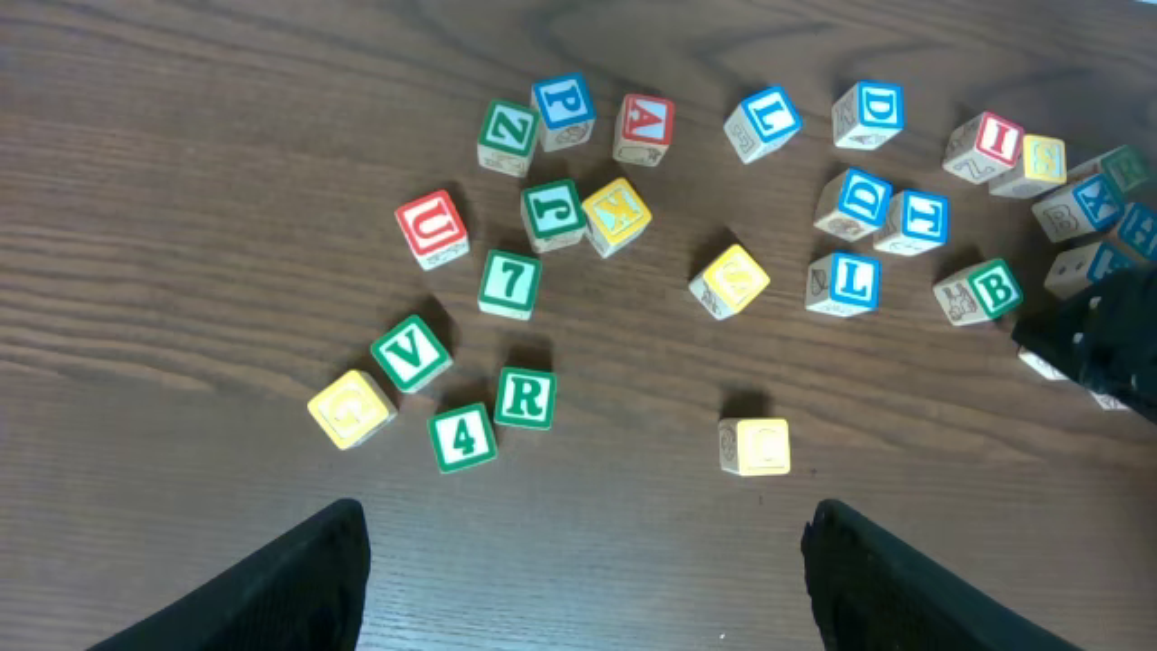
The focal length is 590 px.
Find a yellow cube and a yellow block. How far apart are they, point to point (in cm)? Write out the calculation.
Yellow cube: pixel (752, 436), depth ~ 32.4 cm
Yellow block: pixel (617, 210), depth ~ 33.2 cm
Offset across the image ~ 14.6 cm
Depth offset = 33.2 - 32.4 = 0.8 cm
Straight-line distance = sqrt(offset across the image**2 + depth offset**2) = sqrt(14.6**2 + 0.8**2) = 14.6 cm
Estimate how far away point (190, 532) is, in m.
0.31
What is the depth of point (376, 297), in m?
0.34
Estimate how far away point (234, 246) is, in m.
0.33
